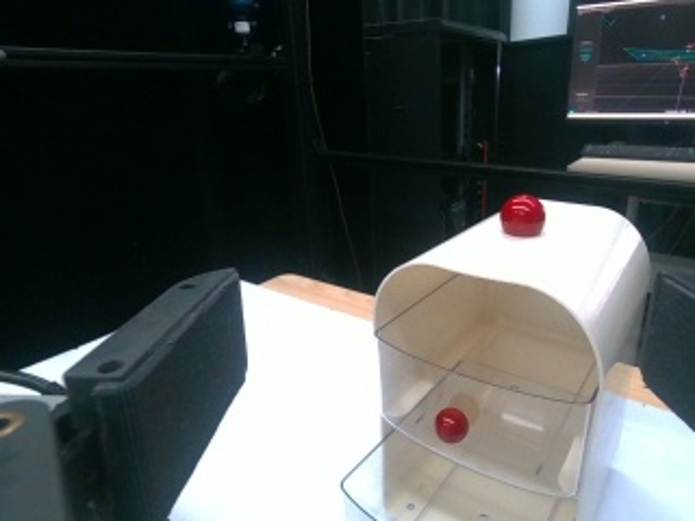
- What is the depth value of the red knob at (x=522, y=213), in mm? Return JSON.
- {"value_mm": 268}
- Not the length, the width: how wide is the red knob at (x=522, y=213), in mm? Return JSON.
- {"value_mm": 25}
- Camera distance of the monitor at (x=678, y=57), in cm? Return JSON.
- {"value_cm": 137.1}
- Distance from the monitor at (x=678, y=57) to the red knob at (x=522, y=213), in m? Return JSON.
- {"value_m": 1.456}
